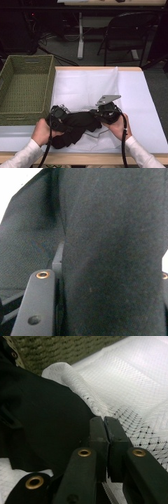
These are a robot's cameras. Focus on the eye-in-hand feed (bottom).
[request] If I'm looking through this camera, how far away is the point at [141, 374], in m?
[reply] About 0.314 m.
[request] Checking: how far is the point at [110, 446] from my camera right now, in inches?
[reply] About 3.2 in.
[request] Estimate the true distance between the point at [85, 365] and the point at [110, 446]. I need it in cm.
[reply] About 28.5 cm.
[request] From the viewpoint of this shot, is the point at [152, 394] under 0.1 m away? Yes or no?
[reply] No.
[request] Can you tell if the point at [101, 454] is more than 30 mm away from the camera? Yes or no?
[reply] Yes.
